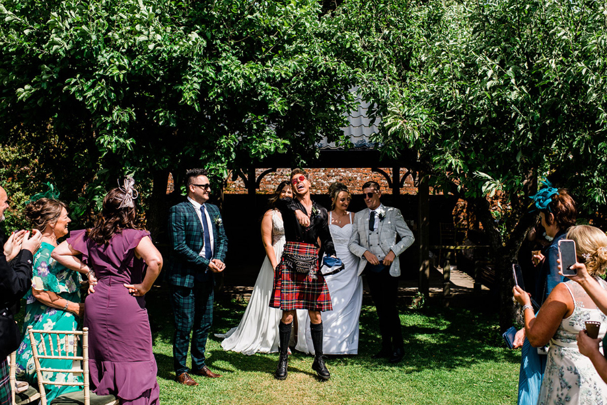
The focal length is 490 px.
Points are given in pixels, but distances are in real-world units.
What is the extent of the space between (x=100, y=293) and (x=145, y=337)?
0.43m

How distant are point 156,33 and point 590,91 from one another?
12.7 ft

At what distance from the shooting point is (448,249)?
28.6 ft

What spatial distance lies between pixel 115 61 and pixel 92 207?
1.94 m

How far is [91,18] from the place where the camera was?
4.64 m

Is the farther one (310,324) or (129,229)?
(310,324)

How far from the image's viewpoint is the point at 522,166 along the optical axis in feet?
16.3

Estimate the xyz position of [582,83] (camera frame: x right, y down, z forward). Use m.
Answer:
(2.52, -1.08, 4.45)

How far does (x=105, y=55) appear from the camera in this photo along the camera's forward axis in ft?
14.9

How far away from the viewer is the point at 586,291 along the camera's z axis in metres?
2.17

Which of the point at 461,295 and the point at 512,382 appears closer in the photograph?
the point at 512,382

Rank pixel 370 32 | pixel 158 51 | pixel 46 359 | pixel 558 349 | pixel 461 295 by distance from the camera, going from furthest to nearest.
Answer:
pixel 461 295 → pixel 370 32 → pixel 158 51 → pixel 46 359 → pixel 558 349

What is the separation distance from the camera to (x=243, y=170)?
573 cm

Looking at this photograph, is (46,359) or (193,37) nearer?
(46,359)

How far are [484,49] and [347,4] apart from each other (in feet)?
5.81

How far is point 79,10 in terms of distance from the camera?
4535 millimetres

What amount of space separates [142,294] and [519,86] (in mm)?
3969

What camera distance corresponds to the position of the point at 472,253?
1039 centimetres

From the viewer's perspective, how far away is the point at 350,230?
18.9 feet

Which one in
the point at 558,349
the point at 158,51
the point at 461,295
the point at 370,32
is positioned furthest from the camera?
the point at 461,295

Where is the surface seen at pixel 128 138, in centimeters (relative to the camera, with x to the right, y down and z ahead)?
(-178, -65, 500)

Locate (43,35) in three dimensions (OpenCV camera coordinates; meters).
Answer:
(-2.53, -1.63, 4.78)

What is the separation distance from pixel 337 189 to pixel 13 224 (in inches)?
233
